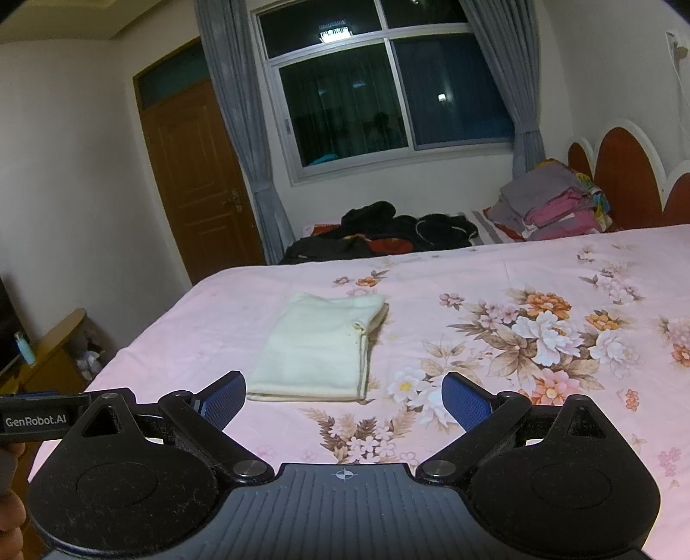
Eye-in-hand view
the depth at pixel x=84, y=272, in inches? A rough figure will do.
69 in
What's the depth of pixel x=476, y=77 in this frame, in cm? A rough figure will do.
171 cm
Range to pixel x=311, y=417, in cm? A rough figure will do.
41 cm
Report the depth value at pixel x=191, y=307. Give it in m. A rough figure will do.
0.81 m
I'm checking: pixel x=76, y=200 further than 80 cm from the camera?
yes
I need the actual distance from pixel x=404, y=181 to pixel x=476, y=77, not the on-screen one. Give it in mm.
970 mm
